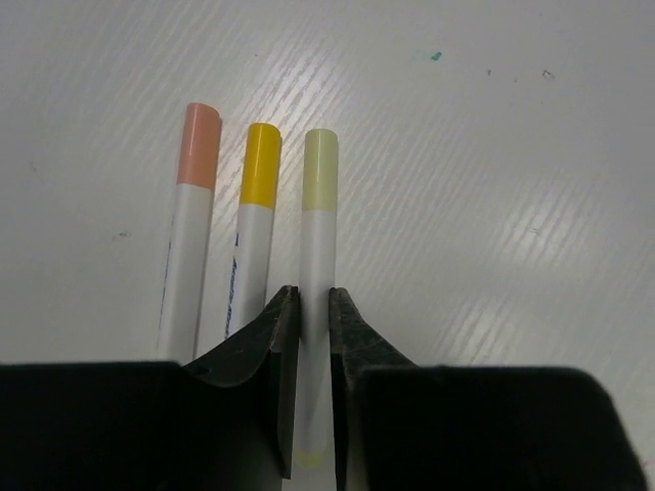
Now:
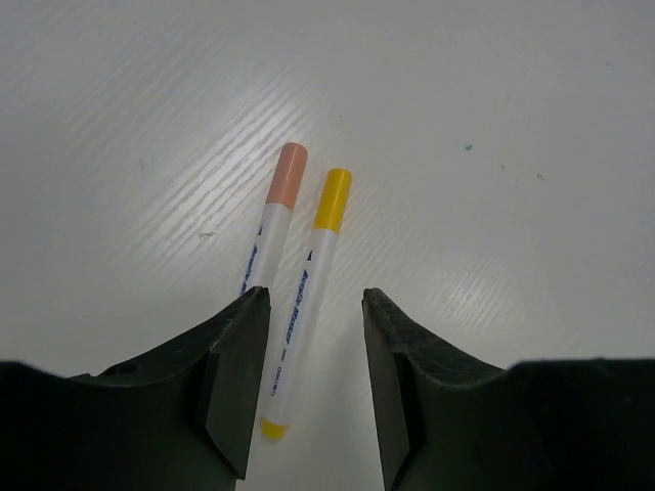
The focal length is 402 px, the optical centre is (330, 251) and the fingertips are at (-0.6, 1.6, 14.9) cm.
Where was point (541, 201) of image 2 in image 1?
[552, 107]
